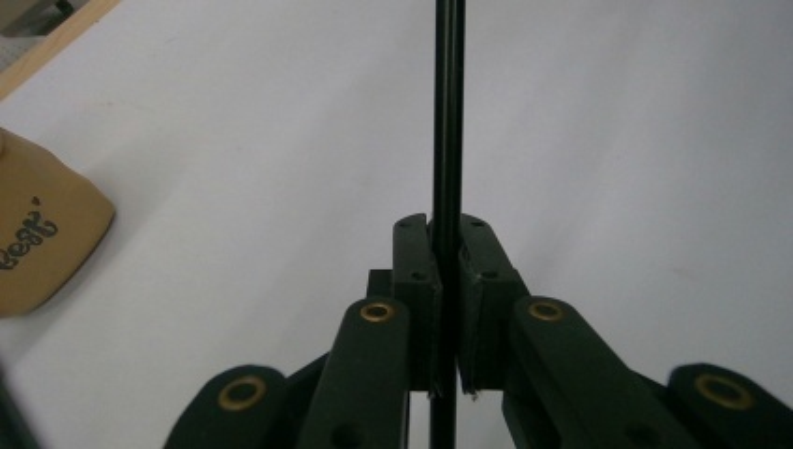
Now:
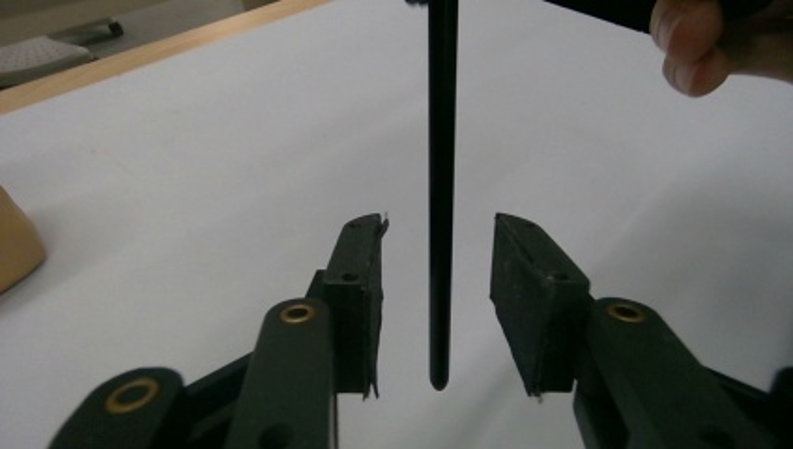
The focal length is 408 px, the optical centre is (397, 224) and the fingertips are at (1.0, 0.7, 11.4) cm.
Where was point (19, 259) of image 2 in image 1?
[96, 213]
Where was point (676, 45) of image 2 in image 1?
out of view
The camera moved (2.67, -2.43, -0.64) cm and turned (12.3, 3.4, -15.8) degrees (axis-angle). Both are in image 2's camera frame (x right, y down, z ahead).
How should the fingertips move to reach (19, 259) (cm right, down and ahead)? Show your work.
Match in image 1: (96, 213)
Lens distortion: small
With the camera's turn undone = (96, 213) rotated by (-12.3, -3.4, 15.8) degrees = (62, 212)
Shift in y = 212 − 259 = -47 px
Pixels from centre = 212 − 224 = -12 px
Depth = (focal length × move down − pixels from centre × move ahead) ÷ shift = (408 × (-2.43) − (-12) × (-0.64)) ÷ (-47) = (-991.44 − 7.68) ÷ (-47) = -999.12 ÷ (-47) = 21.3 cm
Right of the camera ≈ -20.0 cm
Down from the camera ≈ 1.8 cm
From the fingertips = (right, down, depth) − fingertips = (-20.0, 1.8, 21.3) − (1.0, 0.7, 11.4) = (-21.0, 1.1, 9.9) cm
If I closed now, would that point be between the fingertips? no
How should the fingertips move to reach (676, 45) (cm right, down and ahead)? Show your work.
Match in image 1: out of view, so can't triangulate
Depth ≈ 13.4 cm
Right of the camera ≈ 9.3 cm
Down from the camera ≈ -6.0 cm
From the fingertips = (right, down, depth) − fingertips = (9.3, -6.0, 13.4) − (1.0, 0.7, 11.4) = (8.3, -6.7, 2.0) cm
If I closed now, would that point be between the fingertips? no
